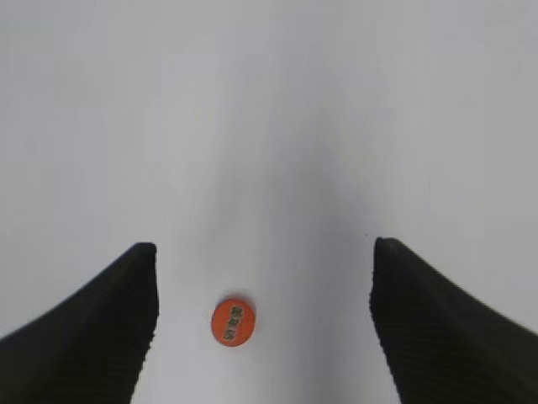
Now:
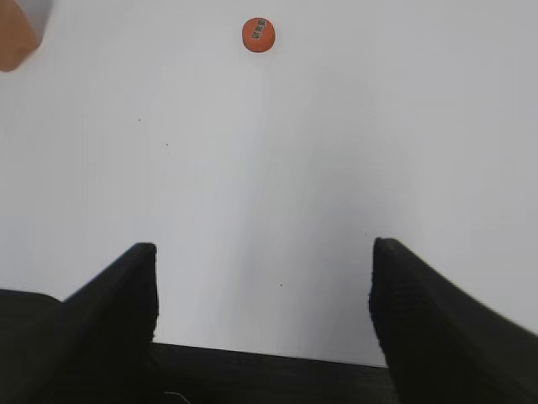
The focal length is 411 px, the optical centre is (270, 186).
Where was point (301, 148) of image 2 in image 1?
out of view
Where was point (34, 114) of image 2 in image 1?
out of view
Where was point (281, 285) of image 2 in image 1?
out of view
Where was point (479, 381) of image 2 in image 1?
on the gripper
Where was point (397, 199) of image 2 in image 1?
out of view
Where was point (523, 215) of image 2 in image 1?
out of view
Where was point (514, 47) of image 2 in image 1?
out of view
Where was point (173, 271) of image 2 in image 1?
out of view
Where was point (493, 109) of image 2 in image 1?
out of view
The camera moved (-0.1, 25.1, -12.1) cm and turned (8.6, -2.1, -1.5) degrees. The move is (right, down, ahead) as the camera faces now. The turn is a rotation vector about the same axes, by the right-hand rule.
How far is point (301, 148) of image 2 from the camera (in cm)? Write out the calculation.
Match in image 1: out of view, so can't triangulate
Estimated depth ~ 33.1 cm
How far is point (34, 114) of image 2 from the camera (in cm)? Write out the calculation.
Match in image 1: out of view, so can't triangulate
Estimated depth ~ 33.8 cm
